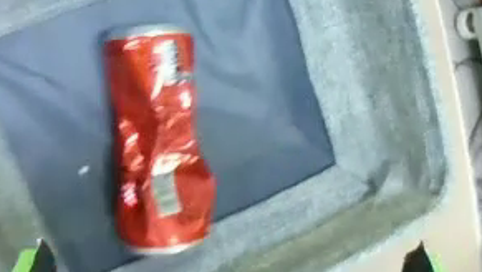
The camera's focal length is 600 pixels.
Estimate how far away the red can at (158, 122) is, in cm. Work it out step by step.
Physical size ≈ 12.6 cm
Opposite edges: (151, 24), (169, 253)
Apparent size = sqrt((169 - 151)^2 + (253 - 24)^2) = 230 px
Depth = focal length * physical size / apparent size = 600 * 12.6 / 230 = 32.9 cm
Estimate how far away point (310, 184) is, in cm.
41.1
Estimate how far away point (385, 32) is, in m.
0.371
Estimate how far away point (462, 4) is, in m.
1.525
